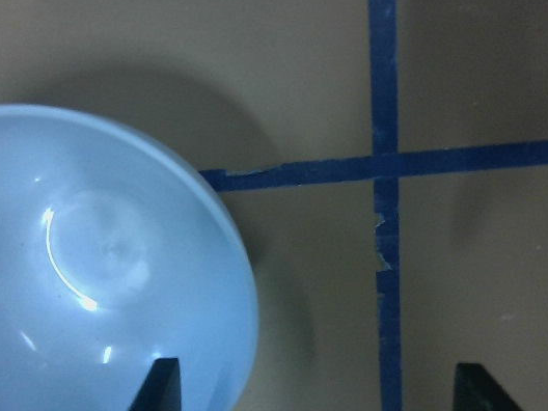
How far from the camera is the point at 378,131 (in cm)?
19.0

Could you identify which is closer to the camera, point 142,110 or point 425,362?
point 142,110

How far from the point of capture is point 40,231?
200mm

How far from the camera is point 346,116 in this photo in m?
0.189

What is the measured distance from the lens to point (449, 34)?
0.179m

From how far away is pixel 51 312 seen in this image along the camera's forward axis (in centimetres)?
20.9

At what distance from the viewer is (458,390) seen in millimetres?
146

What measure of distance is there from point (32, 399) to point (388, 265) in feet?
0.518

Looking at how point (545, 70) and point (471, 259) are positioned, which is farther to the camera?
point (471, 259)

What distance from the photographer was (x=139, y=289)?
21.1 cm

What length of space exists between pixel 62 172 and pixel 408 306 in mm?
155

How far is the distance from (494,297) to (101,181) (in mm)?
172

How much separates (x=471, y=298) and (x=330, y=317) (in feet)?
0.202

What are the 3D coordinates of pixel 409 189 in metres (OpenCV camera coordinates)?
(0.055, -0.006, 0.196)

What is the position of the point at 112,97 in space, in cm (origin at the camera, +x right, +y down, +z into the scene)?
(-6.4, -4.3, 19.1)

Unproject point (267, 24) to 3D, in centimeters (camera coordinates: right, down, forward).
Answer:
(-0.3, -6.7, 18.0)

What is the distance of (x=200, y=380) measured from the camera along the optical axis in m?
0.186

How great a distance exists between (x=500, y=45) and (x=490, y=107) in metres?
0.022

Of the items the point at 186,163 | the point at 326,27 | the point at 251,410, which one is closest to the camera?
the point at 186,163

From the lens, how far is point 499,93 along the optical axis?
184mm

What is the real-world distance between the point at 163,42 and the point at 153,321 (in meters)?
0.117

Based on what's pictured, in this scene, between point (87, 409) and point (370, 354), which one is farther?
point (370, 354)

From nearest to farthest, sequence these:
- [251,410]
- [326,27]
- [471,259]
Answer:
[326,27] → [471,259] → [251,410]
